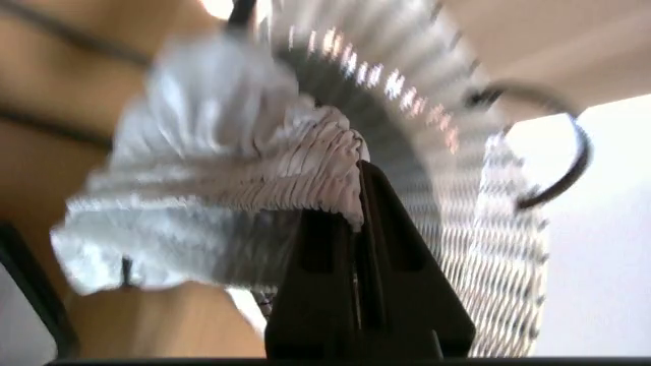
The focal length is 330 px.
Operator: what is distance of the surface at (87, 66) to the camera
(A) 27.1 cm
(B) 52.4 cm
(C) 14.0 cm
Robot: (B) 52.4 cm
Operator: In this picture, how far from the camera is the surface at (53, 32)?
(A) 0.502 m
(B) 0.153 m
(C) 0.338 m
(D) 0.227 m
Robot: (A) 0.502 m
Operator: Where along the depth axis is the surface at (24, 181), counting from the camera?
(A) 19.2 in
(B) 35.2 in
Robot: (A) 19.2 in
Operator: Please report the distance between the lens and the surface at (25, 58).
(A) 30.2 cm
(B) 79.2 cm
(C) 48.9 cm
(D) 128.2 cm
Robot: (C) 48.9 cm
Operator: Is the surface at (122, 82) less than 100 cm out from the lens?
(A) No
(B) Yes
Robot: (B) Yes
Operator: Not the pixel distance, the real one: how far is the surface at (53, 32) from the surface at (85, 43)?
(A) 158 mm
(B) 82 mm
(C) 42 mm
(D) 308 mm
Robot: (C) 42 mm
